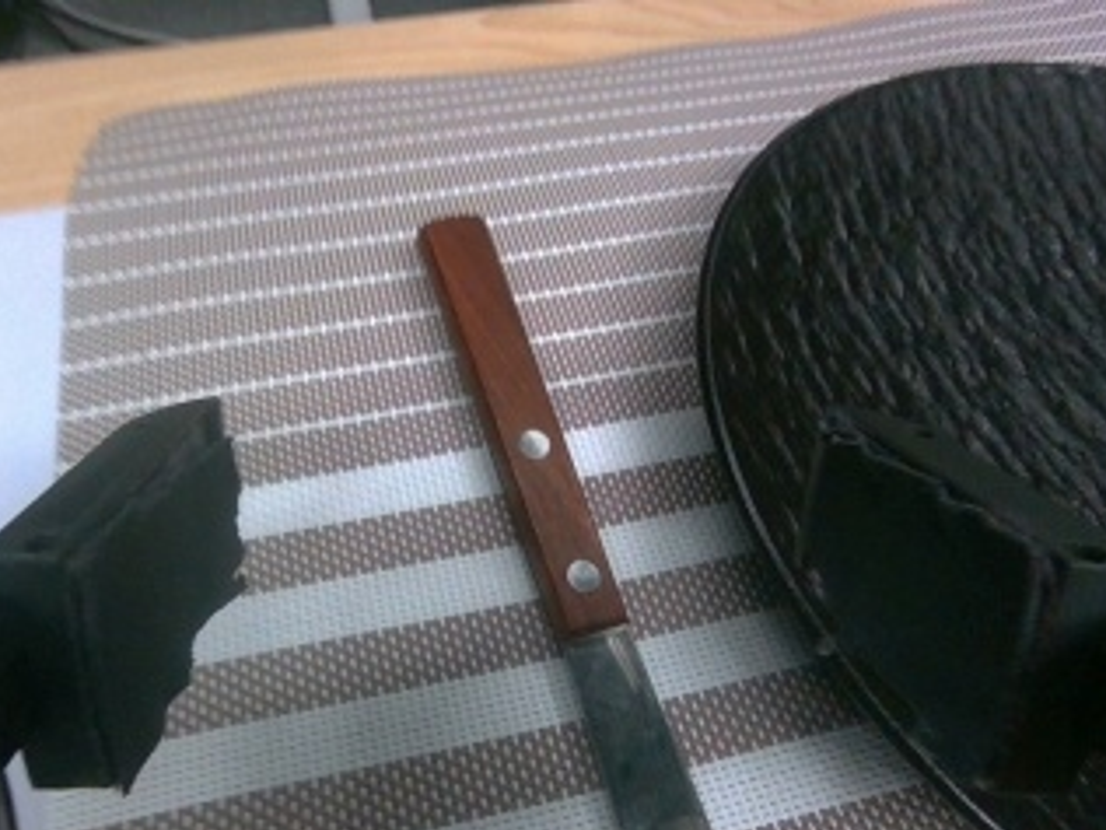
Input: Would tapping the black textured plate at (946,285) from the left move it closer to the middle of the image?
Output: no
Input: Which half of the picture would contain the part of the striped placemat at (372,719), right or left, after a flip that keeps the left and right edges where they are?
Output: left
